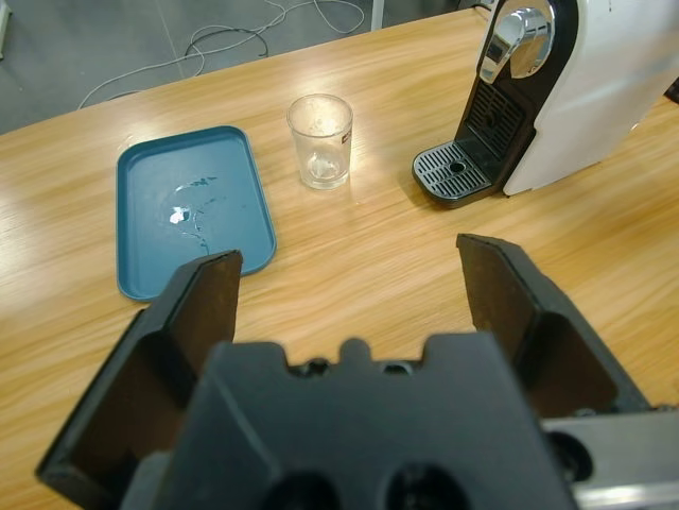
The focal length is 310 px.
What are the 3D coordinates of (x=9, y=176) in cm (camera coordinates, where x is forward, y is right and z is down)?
(40.9, -45.6, -13.3)

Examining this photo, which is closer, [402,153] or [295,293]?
[295,293]

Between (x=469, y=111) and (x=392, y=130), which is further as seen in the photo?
(x=392, y=130)

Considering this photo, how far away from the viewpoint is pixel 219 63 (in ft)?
5.76

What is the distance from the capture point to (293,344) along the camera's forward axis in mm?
316

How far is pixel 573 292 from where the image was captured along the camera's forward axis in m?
0.34

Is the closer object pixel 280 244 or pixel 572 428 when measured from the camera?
pixel 572 428

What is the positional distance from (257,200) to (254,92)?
0.700 ft

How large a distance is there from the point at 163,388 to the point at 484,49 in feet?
1.18

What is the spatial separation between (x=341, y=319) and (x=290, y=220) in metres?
0.14

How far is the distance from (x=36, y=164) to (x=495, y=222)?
24.15 inches

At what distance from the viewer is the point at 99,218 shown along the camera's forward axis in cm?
38.2

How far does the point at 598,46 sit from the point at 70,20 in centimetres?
314.4

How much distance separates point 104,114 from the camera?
0.46 meters

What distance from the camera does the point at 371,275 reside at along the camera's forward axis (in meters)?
0.35

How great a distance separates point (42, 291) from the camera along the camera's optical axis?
1.113ft

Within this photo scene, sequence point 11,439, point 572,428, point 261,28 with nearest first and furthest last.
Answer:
point 572,428, point 11,439, point 261,28

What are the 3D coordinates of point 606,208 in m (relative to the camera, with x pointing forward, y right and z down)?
(0.392, 0.326, -0.084)

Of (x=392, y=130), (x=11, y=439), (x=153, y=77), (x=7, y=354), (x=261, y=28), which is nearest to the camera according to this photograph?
(x=11, y=439)

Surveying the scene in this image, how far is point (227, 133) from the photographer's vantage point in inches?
17.34

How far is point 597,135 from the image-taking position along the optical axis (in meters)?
0.35

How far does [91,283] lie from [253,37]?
2104mm

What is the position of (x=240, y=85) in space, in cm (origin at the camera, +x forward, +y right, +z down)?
(49.5, -16.7, -29.9)
